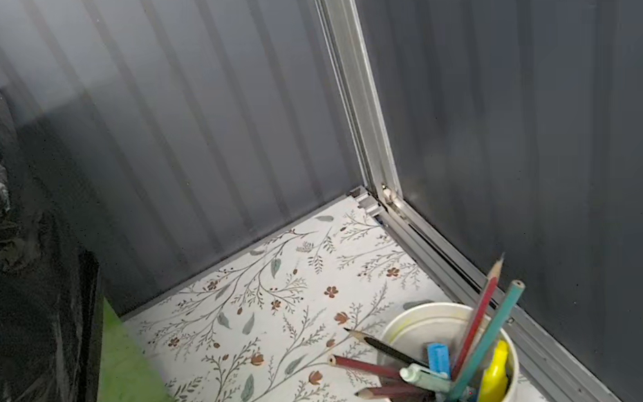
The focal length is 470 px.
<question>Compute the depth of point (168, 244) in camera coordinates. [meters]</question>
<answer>Around 0.644 meters.</answer>
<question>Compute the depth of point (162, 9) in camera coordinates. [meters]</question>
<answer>Around 0.504 meters.</answer>
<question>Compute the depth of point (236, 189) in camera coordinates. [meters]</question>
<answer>Around 0.650 meters.</answer>
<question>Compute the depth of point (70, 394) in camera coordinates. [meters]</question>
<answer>Around 0.247 meters.</answer>
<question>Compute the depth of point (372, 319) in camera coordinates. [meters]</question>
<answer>Around 0.533 meters.</answer>
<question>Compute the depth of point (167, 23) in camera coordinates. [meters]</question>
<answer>Around 0.513 meters.</answer>
